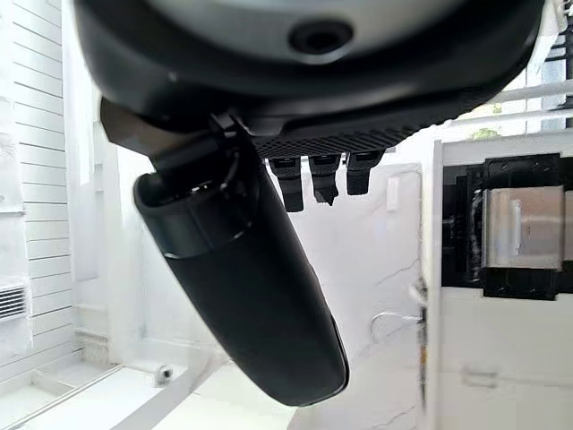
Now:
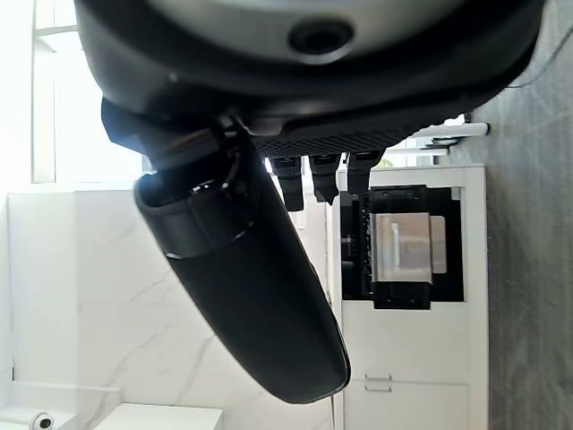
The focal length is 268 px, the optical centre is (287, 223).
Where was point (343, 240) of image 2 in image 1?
[445, 221]
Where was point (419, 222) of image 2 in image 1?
[549, 198]
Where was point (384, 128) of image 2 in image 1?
on the gripper
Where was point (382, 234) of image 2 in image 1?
[498, 213]
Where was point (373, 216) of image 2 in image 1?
[488, 192]
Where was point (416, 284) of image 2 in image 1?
[540, 271]
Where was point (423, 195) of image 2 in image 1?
[556, 166]
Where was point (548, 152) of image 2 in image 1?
out of view
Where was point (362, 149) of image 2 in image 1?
on the gripper
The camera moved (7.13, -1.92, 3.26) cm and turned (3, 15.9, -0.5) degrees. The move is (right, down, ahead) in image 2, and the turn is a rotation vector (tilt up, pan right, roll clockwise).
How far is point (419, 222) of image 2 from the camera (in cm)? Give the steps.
Same point in image 1: (549, 198)
Lens distortion: small
Corrected for the turn = (549, 198) rotated by (-3, -15.9, 0.5) degrees = (432, 217)
Disparity in x = 432 - 419 = 13 px
Pixels from centre = 432 - 287 = 145 px
Depth = (focal length · move right - pixels from centre · move ahead) / disparity = (268 · 7.13 - 145 · 3.26) / 13 = (1910.84 - 472.7) / 13 = 1438.14 / 13 = 110.6 cm
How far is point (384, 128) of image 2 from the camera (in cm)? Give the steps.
Same point in image 1: it moves with the camera, so can't triangulate
Depth by eye ≈ 6.6 cm
